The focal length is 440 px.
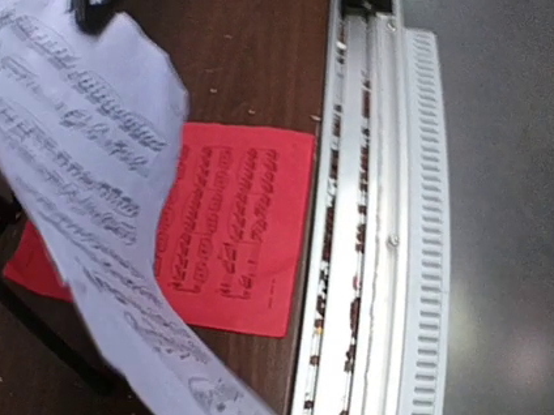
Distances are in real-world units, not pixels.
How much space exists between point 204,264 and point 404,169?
0.698 ft

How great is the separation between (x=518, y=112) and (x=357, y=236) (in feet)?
0.795

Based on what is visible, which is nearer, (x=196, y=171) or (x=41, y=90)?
(x=41, y=90)

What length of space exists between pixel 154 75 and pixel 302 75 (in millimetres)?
266

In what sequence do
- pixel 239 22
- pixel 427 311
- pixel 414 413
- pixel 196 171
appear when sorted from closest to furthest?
pixel 414 413, pixel 427 311, pixel 196 171, pixel 239 22

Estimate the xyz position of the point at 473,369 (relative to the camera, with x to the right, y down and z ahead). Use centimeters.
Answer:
(17.1, 13.6, 33.5)

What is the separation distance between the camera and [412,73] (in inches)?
18.45

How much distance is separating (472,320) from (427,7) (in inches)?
15.56

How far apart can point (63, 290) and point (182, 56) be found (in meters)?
0.305

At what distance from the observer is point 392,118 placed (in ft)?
1.461

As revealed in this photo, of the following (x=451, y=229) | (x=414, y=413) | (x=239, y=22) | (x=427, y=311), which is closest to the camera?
(x=414, y=413)

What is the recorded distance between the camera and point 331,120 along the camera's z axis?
451mm

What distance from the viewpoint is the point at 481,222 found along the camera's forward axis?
39.0 centimetres

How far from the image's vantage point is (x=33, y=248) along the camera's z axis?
0.417 meters

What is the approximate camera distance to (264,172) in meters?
0.429

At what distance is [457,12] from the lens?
509 mm

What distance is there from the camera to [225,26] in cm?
52.5

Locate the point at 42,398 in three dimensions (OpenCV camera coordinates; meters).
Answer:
(-0.224, 0.180, 0.351)

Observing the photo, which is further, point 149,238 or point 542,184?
point 542,184

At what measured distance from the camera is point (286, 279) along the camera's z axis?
38.4 cm

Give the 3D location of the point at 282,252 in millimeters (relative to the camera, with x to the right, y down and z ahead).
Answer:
(5, 41, 395)

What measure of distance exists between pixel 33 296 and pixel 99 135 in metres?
0.267

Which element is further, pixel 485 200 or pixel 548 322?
pixel 485 200
